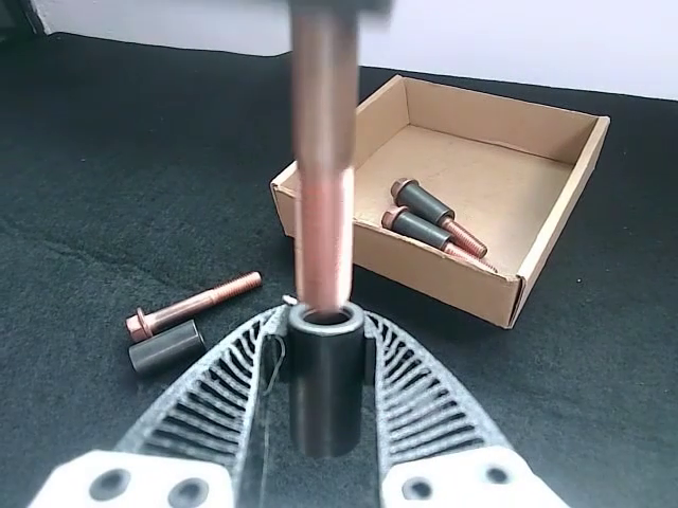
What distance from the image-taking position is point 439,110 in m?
0.369

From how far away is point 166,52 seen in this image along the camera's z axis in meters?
0.655

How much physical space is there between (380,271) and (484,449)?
21.0 centimetres

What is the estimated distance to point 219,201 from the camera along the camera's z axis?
15.16 inches

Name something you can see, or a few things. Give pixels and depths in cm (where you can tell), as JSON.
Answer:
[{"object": "loose sleeve", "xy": [167, 347], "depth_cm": 25.8}, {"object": "loose bolt", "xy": [196, 303], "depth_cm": 28.1}, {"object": "black sleeve", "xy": [323, 382], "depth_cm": 11.8}, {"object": "box", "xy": [551, 212]}]

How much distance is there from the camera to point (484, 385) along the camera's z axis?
0.239 meters

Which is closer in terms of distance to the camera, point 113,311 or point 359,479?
point 359,479

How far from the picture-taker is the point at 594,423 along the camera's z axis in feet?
0.718

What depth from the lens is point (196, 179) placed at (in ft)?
1.359

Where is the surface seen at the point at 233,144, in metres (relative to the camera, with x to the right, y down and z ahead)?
(-0.094, -0.096, 0.448)

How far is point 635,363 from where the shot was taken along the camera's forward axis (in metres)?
0.238

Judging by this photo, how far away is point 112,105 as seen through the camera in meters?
0.552

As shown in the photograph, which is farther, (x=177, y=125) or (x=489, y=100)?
(x=177, y=125)

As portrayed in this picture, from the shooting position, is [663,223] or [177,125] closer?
[663,223]

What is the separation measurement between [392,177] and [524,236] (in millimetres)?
104

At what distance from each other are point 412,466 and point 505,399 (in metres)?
0.174

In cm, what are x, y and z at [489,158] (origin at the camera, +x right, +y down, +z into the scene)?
(11.4, -6.5, 35.3)

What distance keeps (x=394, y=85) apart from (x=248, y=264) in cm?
17.3
